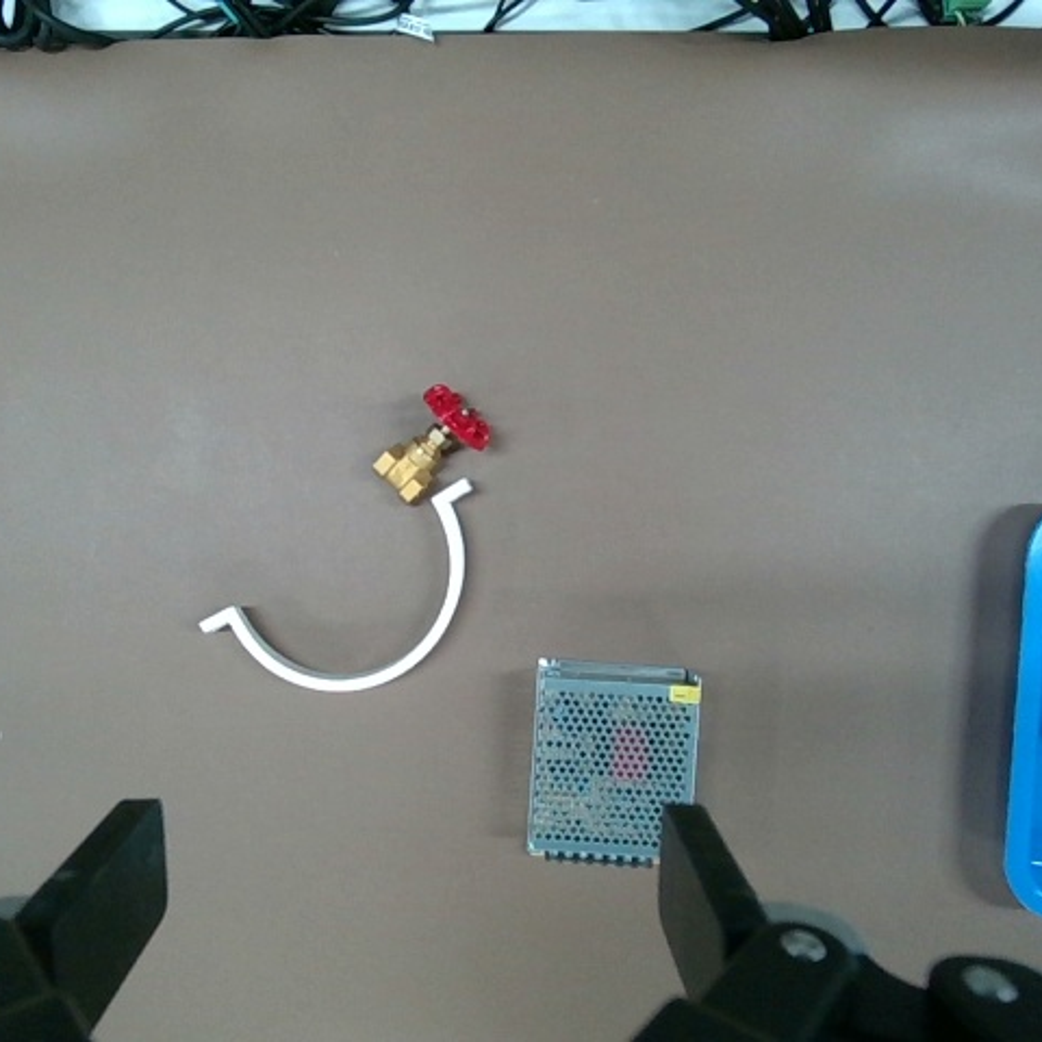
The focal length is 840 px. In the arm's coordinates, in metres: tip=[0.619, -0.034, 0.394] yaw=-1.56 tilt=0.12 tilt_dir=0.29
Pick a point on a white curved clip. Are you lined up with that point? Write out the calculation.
White curved clip: at (233, 619)
Where the gripper would land: (472, 641)
Gap right in the image ~ -0.155 m
Gap up in the image ~ 0.019 m
Image right, in the arm's axes = (cos(yaw), sin(yaw)) = (cos(-1.56), sin(-1.56)) = (0.011, -1.000)
Image up, in the arm's axes = (-sin(yaw), cos(yaw)) = (1.000, 0.011)
Move = gap right * image right + gap up * image up = -0.155 * (0.011, -1.000) + 0.019 * (1.000, 0.011) = (0.017, 0.155) m
Goal = tip + move = (0.619, -0.034) + (0.017, 0.155) = (0.636, 0.121) m
Length of the move = sqrt(0.017**2 + 0.155**2) = 0.156 m
Lined up (within 0.02 m)? 0.156 >= 0.02, so no
